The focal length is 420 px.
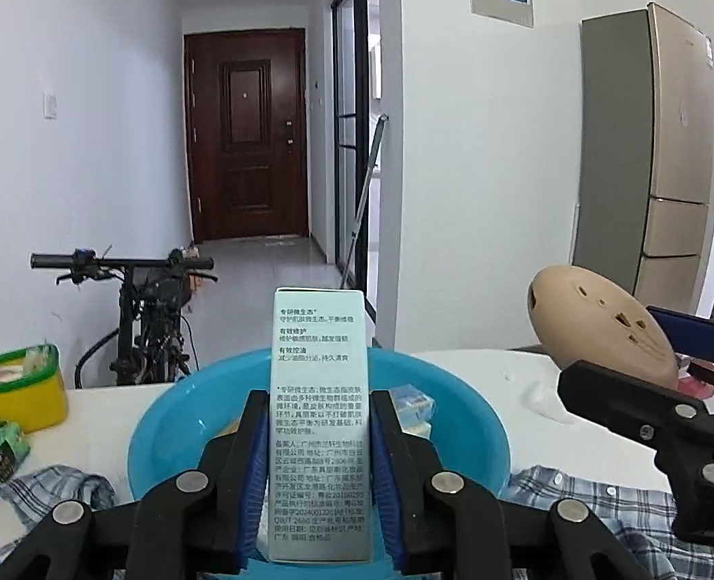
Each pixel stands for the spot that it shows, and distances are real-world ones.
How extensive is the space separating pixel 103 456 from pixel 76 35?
5.068 feet

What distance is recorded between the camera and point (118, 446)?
442mm

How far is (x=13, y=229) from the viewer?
2.757 feet

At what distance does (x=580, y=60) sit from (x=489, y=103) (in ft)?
2.005

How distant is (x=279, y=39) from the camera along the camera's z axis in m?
3.581

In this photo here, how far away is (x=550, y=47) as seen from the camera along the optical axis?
5.043 ft

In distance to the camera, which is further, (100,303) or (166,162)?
(166,162)

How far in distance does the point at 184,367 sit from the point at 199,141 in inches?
113.36

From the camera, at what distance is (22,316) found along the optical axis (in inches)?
34.60

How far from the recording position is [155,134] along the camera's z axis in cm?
249.7

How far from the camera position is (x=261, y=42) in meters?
3.555

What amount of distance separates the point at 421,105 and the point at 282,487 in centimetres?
165.5

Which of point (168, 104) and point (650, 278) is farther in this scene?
point (168, 104)

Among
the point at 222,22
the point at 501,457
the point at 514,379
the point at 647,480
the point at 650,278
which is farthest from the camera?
the point at 222,22

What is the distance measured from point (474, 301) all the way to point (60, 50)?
202.2 cm

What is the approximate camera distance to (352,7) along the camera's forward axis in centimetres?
228.7

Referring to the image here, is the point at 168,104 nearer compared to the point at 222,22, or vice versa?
the point at 168,104

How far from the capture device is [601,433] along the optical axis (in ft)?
1.606

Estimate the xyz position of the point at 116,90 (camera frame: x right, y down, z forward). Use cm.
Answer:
(-116.8, -99.9, 164.7)

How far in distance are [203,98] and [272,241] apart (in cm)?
165.9

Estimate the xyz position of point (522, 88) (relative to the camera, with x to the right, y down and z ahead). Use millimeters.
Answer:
(745, -880, 1587)

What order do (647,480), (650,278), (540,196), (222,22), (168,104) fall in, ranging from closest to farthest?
(647,480) < (650,278) < (540,196) < (168,104) < (222,22)

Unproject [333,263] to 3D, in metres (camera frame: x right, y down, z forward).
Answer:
(-0.203, -0.231, 3.586)
